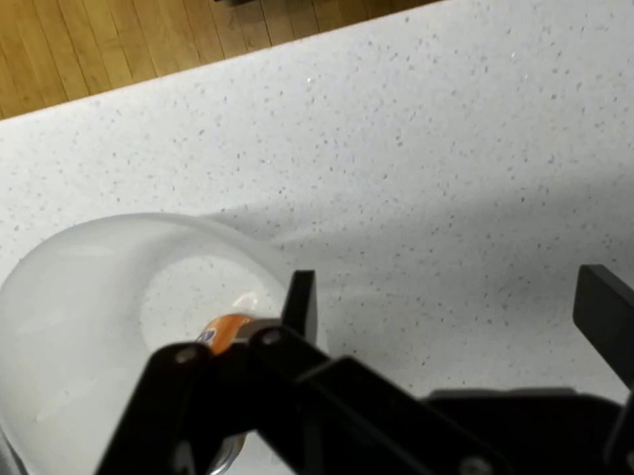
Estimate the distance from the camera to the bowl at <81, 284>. Roughly 329 mm from the viewpoint.
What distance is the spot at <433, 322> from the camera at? Roughly 344 mm from the viewpoint.
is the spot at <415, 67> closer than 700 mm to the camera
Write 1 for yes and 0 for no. 1
